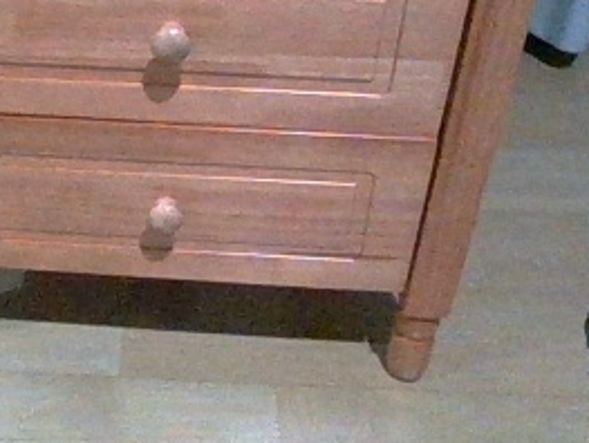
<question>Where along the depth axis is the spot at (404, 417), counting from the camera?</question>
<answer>75.5 cm.</answer>
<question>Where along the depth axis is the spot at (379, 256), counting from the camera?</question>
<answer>65.9 cm.</answer>
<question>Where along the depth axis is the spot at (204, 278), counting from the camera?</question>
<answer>66.4 cm.</answer>
